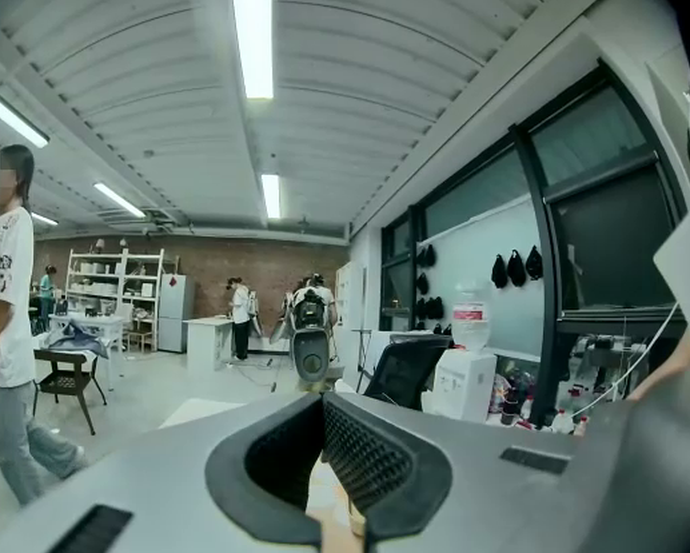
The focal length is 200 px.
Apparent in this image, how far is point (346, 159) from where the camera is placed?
8.835 feet

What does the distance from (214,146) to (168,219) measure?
3121 millimetres

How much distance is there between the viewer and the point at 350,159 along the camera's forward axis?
269.6 cm

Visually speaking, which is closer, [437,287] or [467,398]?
[467,398]

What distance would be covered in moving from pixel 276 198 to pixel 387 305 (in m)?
2.741

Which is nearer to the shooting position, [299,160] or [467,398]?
[467,398]

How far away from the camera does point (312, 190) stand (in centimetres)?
349.8

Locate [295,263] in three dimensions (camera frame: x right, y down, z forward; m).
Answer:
(-1.238, -0.332, 4.987)

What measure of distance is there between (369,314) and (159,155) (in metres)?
4.470

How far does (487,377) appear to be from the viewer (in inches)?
48.02

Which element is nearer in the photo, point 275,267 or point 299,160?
point 299,160

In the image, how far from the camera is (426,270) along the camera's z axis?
115.44 inches

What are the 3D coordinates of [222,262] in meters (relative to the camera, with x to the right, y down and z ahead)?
(-3.058, -0.401, 4.525)

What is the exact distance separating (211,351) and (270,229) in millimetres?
3183

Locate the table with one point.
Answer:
(342, 517)

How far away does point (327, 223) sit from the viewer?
196.38 inches

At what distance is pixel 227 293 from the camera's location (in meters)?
4.466

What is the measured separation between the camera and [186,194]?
3.195 metres
